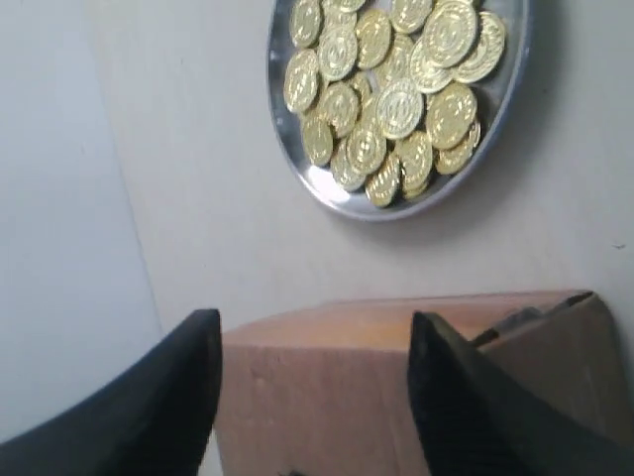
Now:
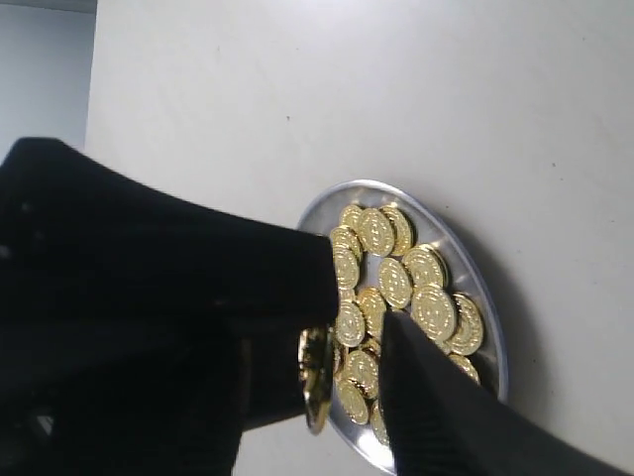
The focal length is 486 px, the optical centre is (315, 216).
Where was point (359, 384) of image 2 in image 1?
[330, 121]
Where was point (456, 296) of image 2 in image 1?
[483, 14]
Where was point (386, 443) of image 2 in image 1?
[342, 183]
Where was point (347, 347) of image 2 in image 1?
[328, 79]
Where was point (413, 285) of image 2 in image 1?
[435, 2]
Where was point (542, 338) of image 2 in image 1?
[566, 69]
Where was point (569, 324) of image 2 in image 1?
[606, 51]
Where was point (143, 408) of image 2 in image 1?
on the gripper
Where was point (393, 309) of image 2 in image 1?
[399, 36]
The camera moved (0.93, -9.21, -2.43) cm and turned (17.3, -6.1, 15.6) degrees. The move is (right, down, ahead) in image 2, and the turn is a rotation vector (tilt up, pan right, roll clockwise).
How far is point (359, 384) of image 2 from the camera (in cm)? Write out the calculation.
Match in image 1: (330, 121)
Lens distortion: small
With the camera's turn undone = (330, 121) rotated by (-17.3, 6.1, -15.6) degrees = (375, 260)
Shift in y = 260 - 384 = -124 px
Pixels from centre = 260 - 216 = 44 px
Depth = (focal length * move down - pixels from centre * move ahead) / shift = (486 * (-9.21) - 44 * (-2.43)) / (-124) = (-4476.06 - (-106.92)) / (-124) = -4369.14 / (-124) = 35.2 cm
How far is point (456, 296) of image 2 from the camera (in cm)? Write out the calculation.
Match in image 1: (483, 14)
Lens distortion: small
With the camera's turn undone = (483, 14) rotated by (-17.3, 6.1, -15.6) degrees = (486, 124)
Shift in y = 124 - 296 = -172 px
Pixels from centre = 124 - 216 = -92 px
Depth = (focal length * move down - pixels from centre * move ahead) / shift = (486 * (-9.21) - (-92) * (-2.43)) / (-172) = (-4476.06 - 223.56) / (-172) = -4699.62 / (-172) = 27.3 cm
